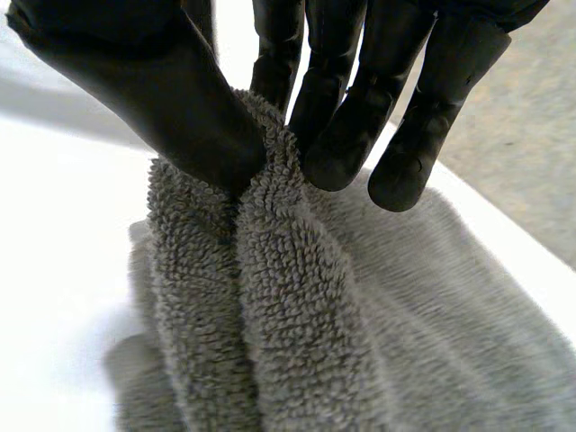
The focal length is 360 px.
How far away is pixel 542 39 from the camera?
1.967 ft

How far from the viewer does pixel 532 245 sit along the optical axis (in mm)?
566

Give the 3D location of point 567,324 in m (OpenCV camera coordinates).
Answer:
(0.314, 0.124, 0.390)

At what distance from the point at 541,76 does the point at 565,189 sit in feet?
0.65

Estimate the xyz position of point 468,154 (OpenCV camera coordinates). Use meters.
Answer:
(0.360, -0.115, 0.691)

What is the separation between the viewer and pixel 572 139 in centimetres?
55.9

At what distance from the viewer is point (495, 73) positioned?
65.8cm

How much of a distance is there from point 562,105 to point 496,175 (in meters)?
0.15

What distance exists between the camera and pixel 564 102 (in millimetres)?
570

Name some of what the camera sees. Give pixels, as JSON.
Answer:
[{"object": "towel", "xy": [297, 315]}]

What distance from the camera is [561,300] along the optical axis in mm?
438

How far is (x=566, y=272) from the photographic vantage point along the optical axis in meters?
0.53

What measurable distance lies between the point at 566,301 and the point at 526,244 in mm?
128

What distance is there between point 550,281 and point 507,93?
1.166 ft

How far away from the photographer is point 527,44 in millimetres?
615
